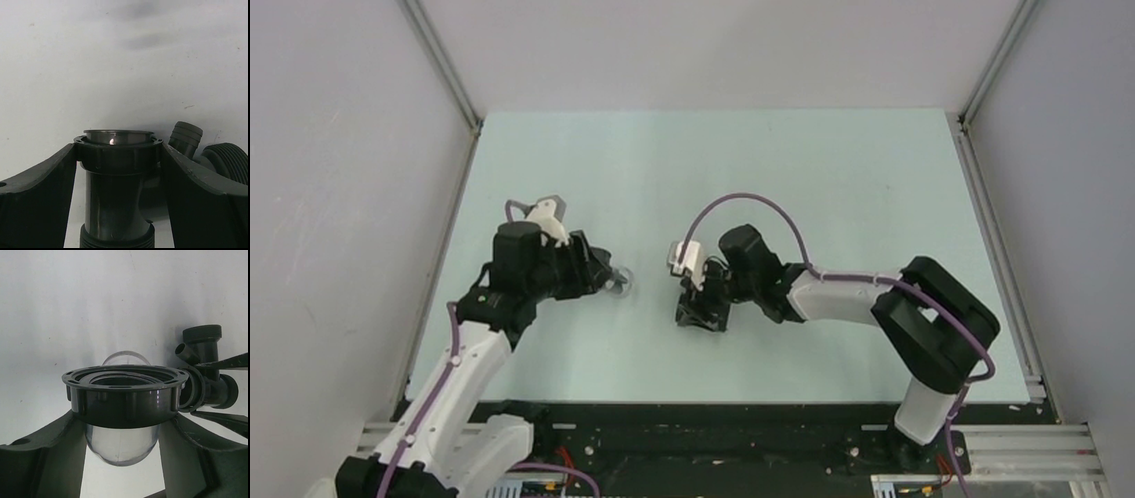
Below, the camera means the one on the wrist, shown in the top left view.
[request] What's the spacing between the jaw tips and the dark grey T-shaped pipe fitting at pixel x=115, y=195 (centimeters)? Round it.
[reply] Around 3 centimeters.
